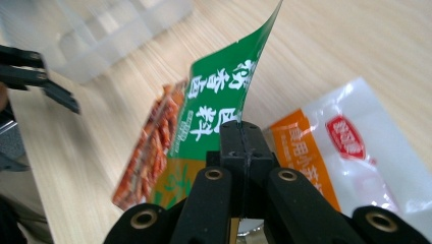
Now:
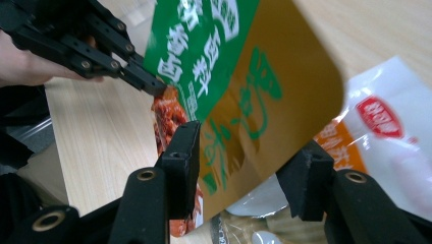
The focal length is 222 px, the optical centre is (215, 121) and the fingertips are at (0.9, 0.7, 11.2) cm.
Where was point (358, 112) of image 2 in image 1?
[327, 130]
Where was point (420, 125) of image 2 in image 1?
[379, 148]
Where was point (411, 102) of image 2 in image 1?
[372, 124]
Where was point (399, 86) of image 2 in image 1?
[362, 108]
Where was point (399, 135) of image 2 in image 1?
[362, 156]
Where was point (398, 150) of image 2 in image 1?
[361, 171]
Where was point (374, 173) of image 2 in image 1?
[339, 192]
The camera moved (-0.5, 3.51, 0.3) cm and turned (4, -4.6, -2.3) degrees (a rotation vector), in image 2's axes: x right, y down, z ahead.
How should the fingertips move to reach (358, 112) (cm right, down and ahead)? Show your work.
Same point in image 1: (327, 130)
Lens distortion: small
Without the rotation = (327, 130) rotated by (-4, 4.6, 2.3) degrees = (350, 151)
Shift in y = 151 − 112 = 39 px
Pixels from centre = 151 − 121 = 30 px
Depth = (focal length × move down − pixels from centre × move ahead) / shift = (222 × 3.51 − 30 × 0.3) / 39 = (779.22 − 9) / 39 = 770.22 / 39 = 19.7 cm
Right of the camera = (x − centre x) × depth / focal length = (358 − 215) × 19.7 / 222 = 12.7 cm
Down from the camera = (y − centre y) × depth / focal length = (112 − 121) × 19.7 / 222 = -0.8 cm
Offset = (right, down, depth) − fingertips = (12.7, -0.8, 19.7) − (0.9, 0.7, 11.2) = (11.8, -1.5, 8.5) cm
Between the fingers? no
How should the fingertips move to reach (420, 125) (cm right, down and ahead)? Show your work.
Same point in image 1: (379, 148)
Lens distortion: small
Without the rotation = (379, 148) rotated by (-4, 4.6, 2.3) degrees = (409, 174)
Shift in y = 174 − 125 = 49 px
Pixels from centre = 174 − 121 = 53 px
Depth = (focal length × move down − pixels from centre × move ahead) / shift = (222 × 3.51 − 53 × 0.3) / 49 = (779.22 − 15.9) / 49 = 763.32 / 49 = 15.6 cm
Right of the camera = (x − centre x) × depth / focal length = (420 − 215) × 15.6 / 222 = 14.4 cm
Down from the camera = (y − centre y) × depth / focal length = (125 − 121) × 15.6 / 222 = 0.3 cm
Offset = (right, down, depth) − fingertips = (14.4, 0.3, 15.6) − (0.9, 0.7, 11.2) = (13.5, -0.4, 4.4) cm
Between the fingers? no
